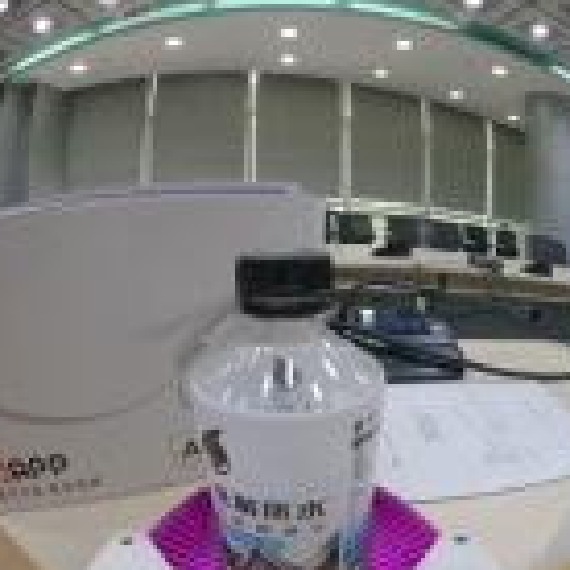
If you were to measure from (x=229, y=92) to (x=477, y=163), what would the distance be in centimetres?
397.0

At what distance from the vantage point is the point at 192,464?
252 millimetres

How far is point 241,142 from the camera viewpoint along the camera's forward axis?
4670 millimetres

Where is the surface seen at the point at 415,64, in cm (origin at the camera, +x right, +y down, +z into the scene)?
(154.8, -284.5, 363.5)

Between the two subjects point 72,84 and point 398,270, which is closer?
point 398,270

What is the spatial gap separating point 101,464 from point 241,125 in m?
5.005

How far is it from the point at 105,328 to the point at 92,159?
16.887ft

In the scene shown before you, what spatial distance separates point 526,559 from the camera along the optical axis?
0.486 ft

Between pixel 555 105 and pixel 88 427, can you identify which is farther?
pixel 555 105

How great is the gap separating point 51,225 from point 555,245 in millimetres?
3935

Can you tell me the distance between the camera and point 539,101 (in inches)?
128.81

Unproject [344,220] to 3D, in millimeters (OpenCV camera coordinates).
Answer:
(821, -911, 4951)

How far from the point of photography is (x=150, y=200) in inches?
7.89

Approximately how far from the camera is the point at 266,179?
4862 millimetres

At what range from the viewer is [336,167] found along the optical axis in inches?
194.36

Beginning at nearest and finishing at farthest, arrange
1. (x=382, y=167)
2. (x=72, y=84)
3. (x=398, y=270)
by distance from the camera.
1. (x=398, y=270)
2. (x=72, y=84)
3. (x=382, y=167)

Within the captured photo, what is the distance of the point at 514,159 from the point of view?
16.885 feet
